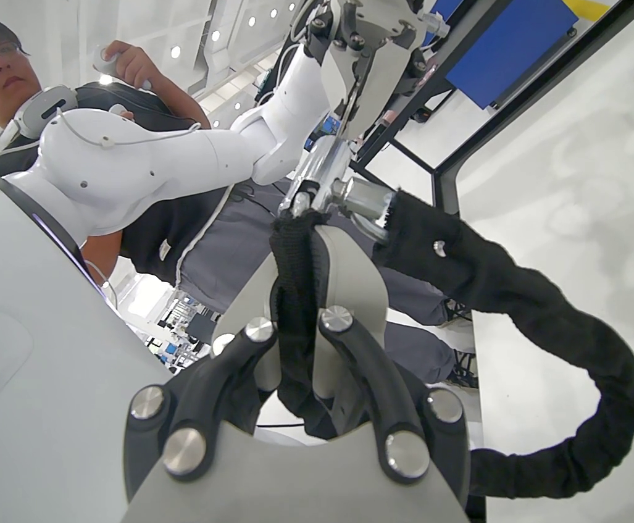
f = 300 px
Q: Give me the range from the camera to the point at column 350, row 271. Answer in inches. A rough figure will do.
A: 4in
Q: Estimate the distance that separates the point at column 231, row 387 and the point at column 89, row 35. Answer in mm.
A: 5035mm
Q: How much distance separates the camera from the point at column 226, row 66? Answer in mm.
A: 5371mm
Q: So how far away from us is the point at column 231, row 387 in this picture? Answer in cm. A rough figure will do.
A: 8cm
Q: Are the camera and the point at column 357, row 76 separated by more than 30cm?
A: no
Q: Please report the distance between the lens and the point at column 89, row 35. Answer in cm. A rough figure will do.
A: 323cm
